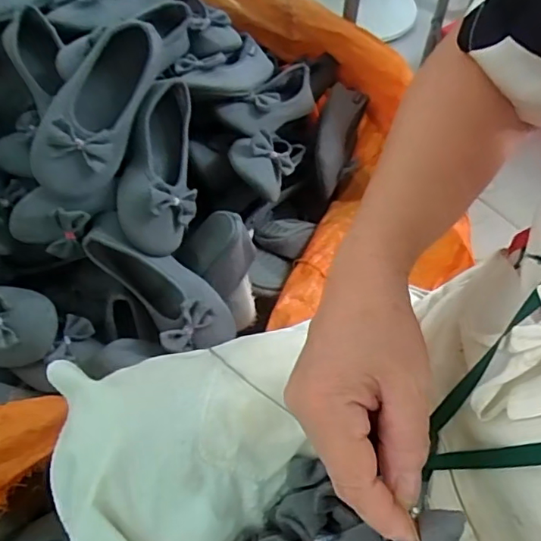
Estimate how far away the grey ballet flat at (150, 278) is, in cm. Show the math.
Edge pixels: (103, 214), (214, 345)
Real size ~ 21.9 cm
Apparent size = sqrt((214 - 103)**2 + (345 - 214)**2) = 172 px
Focal length ~ 540 px
Distance = focal length * real size / apparent size = 540 * 21.9 / 172 = 68.8 cm
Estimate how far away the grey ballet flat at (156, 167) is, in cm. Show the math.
Edge pixels: (156, 81), (156, 257)
Real size ~ 22.6 cm
Apparent size = 257 - 81 = 176 px
Distance = focal length * real size / apparent size = 540 * 22.6 / 176 = 69.3 cm
